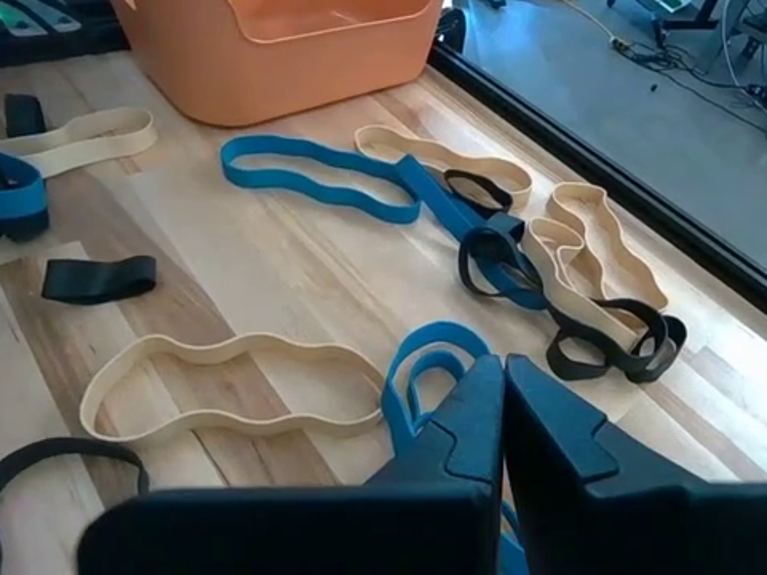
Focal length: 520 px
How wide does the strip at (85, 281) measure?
Approximately 2.3 cm.
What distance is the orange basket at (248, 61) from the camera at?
Approximately 37.4 cm.
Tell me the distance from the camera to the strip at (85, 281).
The depth is 28.5 cm.
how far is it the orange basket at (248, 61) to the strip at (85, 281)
roughly 19.2 cm
